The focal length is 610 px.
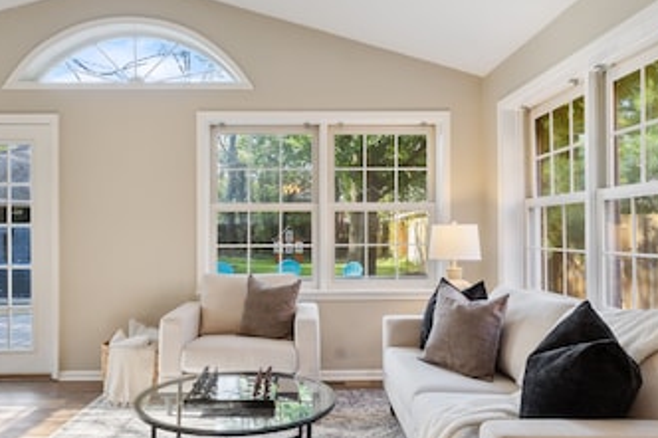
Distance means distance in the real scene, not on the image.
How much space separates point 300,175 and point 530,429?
3.47 meters

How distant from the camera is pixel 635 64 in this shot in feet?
9.76

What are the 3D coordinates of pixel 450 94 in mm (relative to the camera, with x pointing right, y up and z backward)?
(962, 993, -4878)

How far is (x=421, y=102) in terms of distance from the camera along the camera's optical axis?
485cm

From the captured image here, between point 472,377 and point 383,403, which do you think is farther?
point 383,403

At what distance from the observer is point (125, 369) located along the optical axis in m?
4.02

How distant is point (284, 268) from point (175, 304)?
2.99 feet

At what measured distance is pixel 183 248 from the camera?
4.73 m

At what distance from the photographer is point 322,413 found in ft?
8.25

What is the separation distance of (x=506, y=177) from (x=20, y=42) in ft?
12.7

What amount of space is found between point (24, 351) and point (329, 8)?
3.52 metres

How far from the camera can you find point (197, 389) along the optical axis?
2776 millimetres

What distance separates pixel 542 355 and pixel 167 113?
3.59 m

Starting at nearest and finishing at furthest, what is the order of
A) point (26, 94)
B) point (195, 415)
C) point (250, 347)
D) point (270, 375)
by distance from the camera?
1. point (195, 415)
2. point (270, 375)
3. point (250, 347)
4. point (26, 94)

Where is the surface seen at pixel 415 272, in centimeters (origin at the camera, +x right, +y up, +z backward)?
(69, -44, -496)

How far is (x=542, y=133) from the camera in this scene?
166 inches

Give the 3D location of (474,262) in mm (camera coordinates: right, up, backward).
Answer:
(1161, -352, -4912)

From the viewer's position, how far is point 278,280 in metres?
4.39

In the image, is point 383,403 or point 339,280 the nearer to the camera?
point 383,403

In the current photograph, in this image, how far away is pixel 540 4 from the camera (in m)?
3.49

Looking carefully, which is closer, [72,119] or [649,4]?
[649,4]

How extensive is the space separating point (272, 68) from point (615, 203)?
2.75 metres

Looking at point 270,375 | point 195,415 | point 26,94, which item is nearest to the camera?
point 195,415
